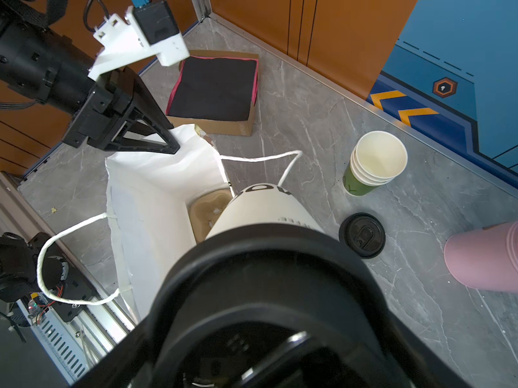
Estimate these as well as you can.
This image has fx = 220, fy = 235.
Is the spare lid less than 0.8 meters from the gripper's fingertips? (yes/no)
yes

